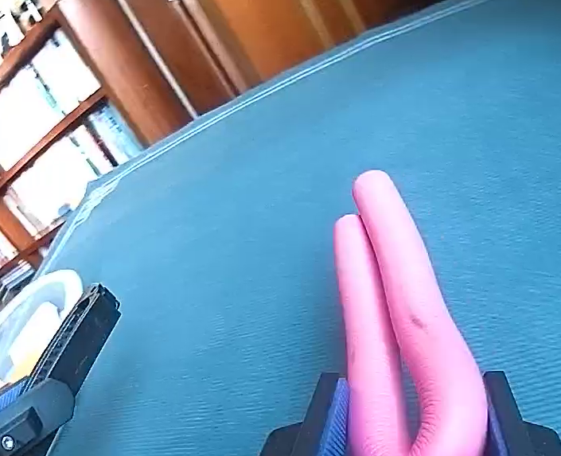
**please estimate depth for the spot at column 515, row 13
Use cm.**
The spot at column 515, row 13 lies at roughly 35.6 centimetres from the camera.

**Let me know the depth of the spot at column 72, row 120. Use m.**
In camera coordinates, the spot at column 72, row 120 has a depth of 1.285 metres.

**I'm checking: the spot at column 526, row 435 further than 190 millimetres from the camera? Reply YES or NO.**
NO

